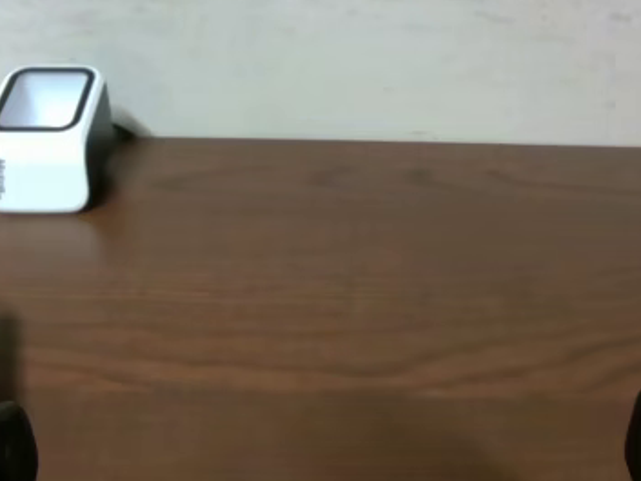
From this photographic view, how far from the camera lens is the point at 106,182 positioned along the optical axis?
20.56 inches

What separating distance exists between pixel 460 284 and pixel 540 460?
0.461ft

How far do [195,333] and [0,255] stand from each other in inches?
6.93

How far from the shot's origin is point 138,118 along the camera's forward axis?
0.594 meters

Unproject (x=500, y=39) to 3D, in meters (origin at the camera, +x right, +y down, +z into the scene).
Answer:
(0.168, -0.188, 0.546)

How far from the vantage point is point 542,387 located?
12.60 inches

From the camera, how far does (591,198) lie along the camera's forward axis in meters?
0.505

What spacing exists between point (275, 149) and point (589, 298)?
323mm

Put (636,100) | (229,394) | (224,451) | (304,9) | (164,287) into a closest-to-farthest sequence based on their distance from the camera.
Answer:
(224,451) → (229,394) → (164,287) → (304,9) → (636,100)

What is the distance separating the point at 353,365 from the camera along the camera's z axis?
33.3cm

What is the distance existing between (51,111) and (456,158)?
14.28 inches

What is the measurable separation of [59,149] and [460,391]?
334mm

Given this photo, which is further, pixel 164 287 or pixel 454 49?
pixel 454 49

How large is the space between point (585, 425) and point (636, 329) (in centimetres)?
9.4

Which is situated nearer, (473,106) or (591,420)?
(591,420)

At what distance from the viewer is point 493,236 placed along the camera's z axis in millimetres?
451

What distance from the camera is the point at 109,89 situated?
57.8 centimetres

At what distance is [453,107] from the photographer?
0.583 meters

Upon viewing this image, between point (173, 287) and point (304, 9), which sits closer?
point (173, 287)

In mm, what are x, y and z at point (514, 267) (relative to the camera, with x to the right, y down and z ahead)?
(137, 19, 416)

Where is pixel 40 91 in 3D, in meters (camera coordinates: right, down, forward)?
(-0.231, -0.123, 0.483)

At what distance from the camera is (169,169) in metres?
0.541

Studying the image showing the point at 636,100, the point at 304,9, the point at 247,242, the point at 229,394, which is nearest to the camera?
the point at 229,394
